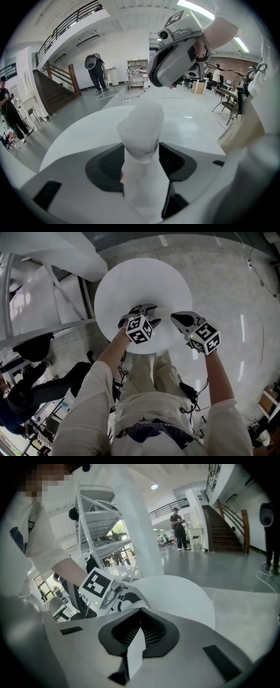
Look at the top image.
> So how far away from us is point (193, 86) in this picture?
The camera is 244 cm from point (193, 86).
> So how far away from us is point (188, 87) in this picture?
The camera is 302 cm from point (188, 87).
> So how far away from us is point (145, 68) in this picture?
The camera is 268 cm from point (145, 68).
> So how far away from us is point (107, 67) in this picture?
The camera is 259 cm from point (107, 67).
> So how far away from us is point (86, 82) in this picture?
The camera is 283 cm from point (86, 82).
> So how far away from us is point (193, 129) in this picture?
The camera is 16 cm from point (193, 129).
